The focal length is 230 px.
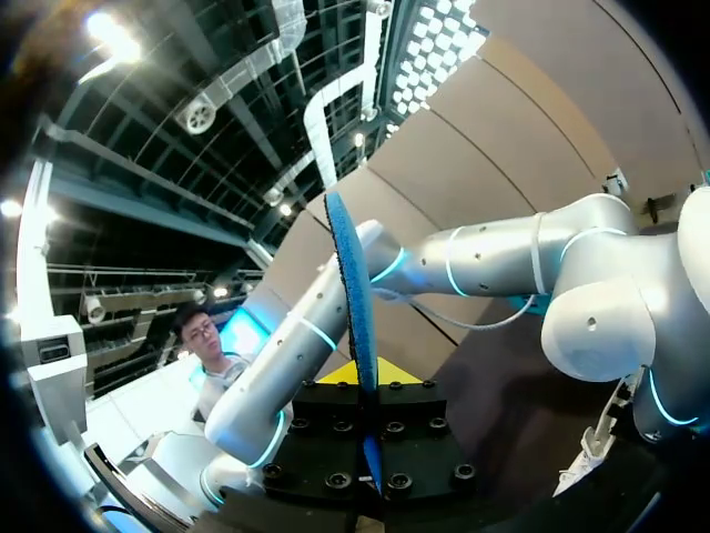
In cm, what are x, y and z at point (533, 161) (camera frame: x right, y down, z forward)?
(146.9, -100.9, 155.7)

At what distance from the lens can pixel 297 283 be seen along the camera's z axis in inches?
71.68

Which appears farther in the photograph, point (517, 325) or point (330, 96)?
point (330, 96)

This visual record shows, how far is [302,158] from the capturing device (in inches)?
243.89

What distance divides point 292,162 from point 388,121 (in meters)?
3.214

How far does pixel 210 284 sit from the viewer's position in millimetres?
6758

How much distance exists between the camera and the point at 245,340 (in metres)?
1.680

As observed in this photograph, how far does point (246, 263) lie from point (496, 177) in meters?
8.000

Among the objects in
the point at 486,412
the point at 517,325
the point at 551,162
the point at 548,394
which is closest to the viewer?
the point at 548,394

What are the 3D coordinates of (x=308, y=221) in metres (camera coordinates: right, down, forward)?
(-0.446, -0.376, 1.631)

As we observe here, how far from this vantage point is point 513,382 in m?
0.517

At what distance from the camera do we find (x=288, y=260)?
5.827 ft

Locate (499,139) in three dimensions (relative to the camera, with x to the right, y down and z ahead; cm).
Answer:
(114.0, -118.1, 158.5)

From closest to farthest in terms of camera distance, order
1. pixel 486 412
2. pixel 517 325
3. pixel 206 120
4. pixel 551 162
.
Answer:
pixel 486 412
pixel 517 325
pixel 551 162
pixel 206 120

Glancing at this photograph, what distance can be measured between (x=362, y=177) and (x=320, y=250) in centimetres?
72.5

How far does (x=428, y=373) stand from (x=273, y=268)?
1.556 metres

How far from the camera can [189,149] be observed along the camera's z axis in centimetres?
397.6

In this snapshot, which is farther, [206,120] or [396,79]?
[396,79]

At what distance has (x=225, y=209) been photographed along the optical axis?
6399 millimetres

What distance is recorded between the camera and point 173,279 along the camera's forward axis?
570.7 cm

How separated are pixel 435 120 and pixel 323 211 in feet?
4.196

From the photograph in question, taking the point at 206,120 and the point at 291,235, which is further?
the point at 206,120

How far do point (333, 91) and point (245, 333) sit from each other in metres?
5.926
